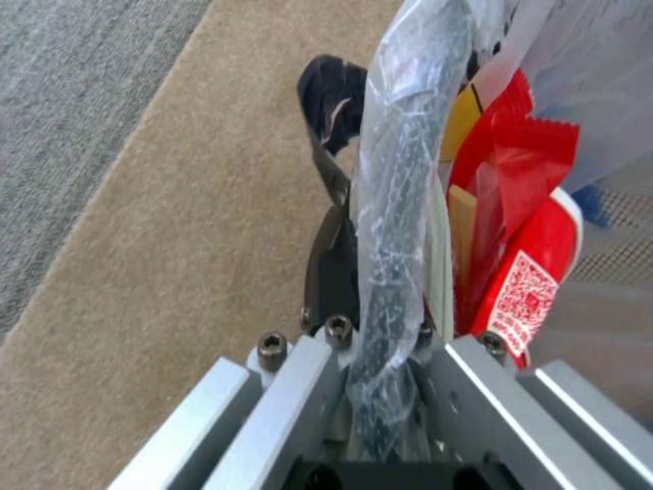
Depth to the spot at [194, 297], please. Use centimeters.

34.9 cm

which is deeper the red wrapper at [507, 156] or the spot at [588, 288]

The spot at [588, 288]

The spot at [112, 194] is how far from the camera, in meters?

0.371 m

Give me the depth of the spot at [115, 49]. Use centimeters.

43.4 cm

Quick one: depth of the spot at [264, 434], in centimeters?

6.6 cm

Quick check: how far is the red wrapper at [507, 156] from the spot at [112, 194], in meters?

0.390 m

